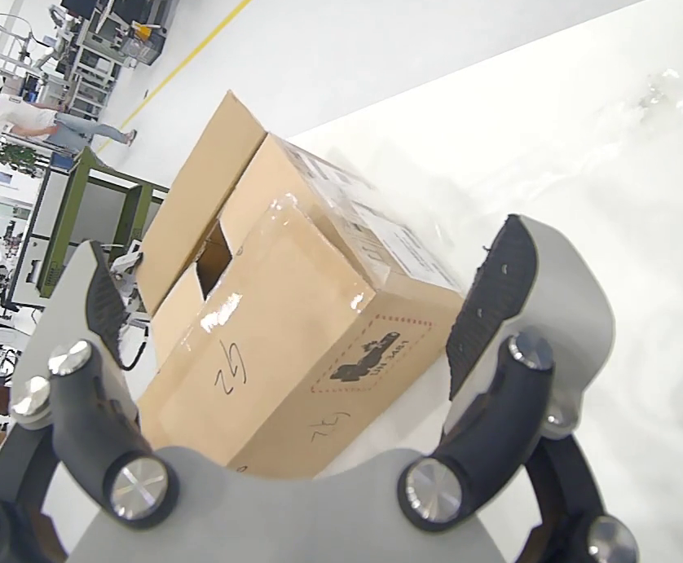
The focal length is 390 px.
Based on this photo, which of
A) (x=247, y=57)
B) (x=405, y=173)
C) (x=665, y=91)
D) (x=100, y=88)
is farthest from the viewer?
(x=100, y=88)

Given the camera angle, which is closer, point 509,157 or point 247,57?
point 509,157

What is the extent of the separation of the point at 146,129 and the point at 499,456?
4.153 meters

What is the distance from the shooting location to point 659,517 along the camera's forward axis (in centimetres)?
27.9

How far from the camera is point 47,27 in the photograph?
4210mm

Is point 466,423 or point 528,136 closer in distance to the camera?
point 466,423

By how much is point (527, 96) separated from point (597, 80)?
0.062m

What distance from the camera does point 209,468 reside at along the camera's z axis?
0.064 m

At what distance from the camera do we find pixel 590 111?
331mm

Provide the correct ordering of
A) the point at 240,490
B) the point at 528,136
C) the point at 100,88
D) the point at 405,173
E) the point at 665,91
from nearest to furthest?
the point at 240,490 → the point at 665,91 → the point at 528,136 → the point at 405,173 → the point at 100,88

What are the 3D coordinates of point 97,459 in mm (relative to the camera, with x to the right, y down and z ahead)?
(-40, 29, 63)

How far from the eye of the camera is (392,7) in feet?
4.493

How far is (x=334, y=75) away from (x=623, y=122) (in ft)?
4.872

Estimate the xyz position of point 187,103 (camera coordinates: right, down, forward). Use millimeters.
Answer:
(-1227, -1395, 2775)

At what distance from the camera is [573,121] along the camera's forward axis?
1.116 feet

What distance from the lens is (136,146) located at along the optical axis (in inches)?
140.20

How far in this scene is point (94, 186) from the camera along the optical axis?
5.831ft

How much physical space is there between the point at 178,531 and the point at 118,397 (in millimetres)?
32

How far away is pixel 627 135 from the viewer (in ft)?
1.015

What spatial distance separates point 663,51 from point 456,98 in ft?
0.635

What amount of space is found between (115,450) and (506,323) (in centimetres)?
7.7

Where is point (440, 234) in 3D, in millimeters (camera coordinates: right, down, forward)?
(105, -52, 427)

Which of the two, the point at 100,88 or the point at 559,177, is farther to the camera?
the point at 100,88
